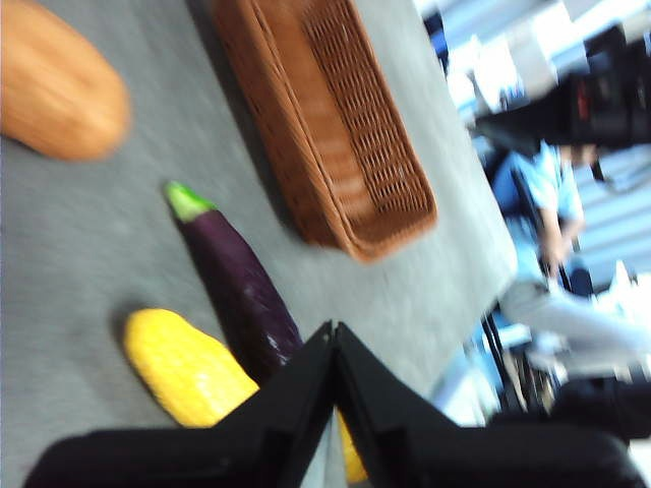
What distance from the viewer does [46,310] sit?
0.224 meters

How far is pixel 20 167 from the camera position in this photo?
238 mm

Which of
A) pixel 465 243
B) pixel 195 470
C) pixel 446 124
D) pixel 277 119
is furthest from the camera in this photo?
pixel 446 124

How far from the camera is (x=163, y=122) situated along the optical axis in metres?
0.320

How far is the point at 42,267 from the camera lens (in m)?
0.229

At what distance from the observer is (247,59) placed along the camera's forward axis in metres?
0.359

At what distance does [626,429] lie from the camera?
0.401m

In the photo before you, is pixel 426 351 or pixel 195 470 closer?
pixel 195 470

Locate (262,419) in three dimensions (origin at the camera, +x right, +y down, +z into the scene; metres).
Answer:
(-0.012, 0.030, 0.080)

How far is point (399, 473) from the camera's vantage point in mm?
60

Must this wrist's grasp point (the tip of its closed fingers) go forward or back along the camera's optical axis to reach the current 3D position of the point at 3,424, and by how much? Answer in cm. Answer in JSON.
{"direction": "forward", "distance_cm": 6.2}

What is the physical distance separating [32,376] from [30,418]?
18 millimetres

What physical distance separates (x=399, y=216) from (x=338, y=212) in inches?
5.17

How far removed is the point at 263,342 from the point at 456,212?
1.606 feet

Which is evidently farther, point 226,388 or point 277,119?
point 277,119

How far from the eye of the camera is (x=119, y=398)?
0.774 ft

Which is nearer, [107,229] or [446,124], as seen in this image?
[107,229]

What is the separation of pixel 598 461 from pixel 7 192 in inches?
10.43

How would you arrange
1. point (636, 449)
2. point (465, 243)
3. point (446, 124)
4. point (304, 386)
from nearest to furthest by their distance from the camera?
point (304, 386) < point (636, 449) < point (465, 243) < point (446, 124)

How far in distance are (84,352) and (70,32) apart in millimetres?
161

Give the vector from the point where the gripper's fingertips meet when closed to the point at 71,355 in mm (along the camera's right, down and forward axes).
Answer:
(-127, 27, 92)

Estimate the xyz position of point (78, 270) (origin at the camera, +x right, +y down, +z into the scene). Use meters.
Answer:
(-0.132, 0.014, 0.242)

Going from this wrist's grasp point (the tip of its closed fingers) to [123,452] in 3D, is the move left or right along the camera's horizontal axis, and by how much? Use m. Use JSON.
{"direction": "left", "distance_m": 0.024}

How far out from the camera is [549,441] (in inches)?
2.16

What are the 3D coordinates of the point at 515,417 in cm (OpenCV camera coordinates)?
(20.5, 19.5, 52.2)

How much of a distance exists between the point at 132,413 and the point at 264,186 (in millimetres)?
200

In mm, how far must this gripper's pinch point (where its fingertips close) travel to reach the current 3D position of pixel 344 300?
279
